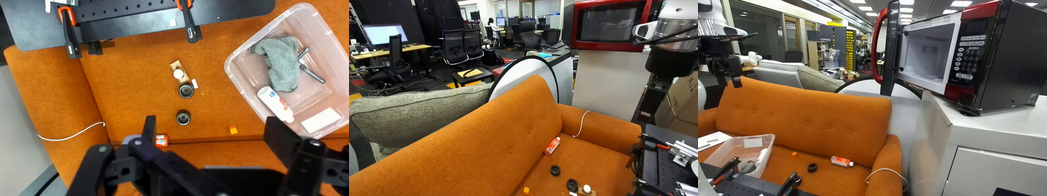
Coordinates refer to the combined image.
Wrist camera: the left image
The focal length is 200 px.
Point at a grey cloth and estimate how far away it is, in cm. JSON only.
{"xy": [281, 62], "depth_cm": 65.5}
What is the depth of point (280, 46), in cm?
64.6
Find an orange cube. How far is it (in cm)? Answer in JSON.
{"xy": [233, 130], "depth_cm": 83.0}
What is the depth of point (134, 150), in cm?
10.8
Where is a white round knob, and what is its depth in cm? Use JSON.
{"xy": [179, 73], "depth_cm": 74.3}
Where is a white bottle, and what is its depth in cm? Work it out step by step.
Position in the image: (273, 103)
Opposite edges: (260, 88), (292, 121)
Apparent span = sqrt((292 - 260)**2 + (121 - 88)**2) = 46 px
True span ~ 17.4 cm
Depth = focal length * true span / apparent span = 200 * 17.4 / 46 = 75.7 cm
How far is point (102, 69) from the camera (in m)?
0.812
